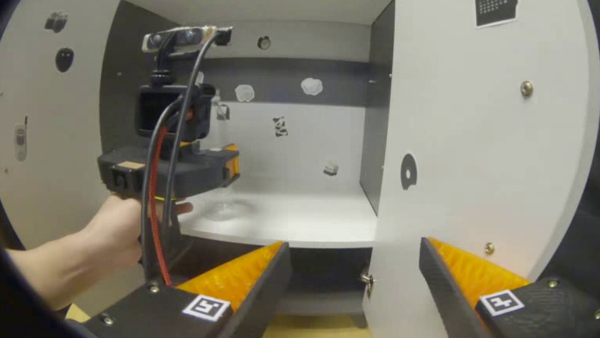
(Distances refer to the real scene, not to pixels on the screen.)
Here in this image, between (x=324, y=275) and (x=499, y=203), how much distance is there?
535 millimetres

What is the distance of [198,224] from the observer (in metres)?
0.382

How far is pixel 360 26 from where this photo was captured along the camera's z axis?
1.674 feet

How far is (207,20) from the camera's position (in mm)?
492

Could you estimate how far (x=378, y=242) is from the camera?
0.356 m

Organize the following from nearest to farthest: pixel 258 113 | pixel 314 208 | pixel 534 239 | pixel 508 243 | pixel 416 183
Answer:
pixel 534 239 < pixel 508 243 < pixel 416 183 < pixel 314 208 < pixel 258 113

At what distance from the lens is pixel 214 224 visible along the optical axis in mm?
389

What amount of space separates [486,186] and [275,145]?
0.512m

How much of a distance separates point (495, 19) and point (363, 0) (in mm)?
373

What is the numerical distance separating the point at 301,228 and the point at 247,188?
210 millimetres

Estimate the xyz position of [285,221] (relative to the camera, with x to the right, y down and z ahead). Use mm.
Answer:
(-27, 100, 414)

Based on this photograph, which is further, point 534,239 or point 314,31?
point 314,31

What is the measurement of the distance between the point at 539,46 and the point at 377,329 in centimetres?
49.4

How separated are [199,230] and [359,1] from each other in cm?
54.1

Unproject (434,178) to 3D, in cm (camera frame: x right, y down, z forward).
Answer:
(11.4, 1.2, 19.2)

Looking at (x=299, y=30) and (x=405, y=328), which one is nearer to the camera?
(x=405, y=328)

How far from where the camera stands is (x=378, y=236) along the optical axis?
35.1 cm

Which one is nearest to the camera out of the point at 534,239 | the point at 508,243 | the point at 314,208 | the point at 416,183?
the point at 534,239

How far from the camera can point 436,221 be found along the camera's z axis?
18.6 cm

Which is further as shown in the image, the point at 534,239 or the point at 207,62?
the point at 207,62

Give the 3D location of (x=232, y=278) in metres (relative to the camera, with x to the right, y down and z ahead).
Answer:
(-0.036, 0.062, 0.111)

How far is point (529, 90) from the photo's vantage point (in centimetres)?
7.8

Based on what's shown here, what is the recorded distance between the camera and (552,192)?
6.8 cm
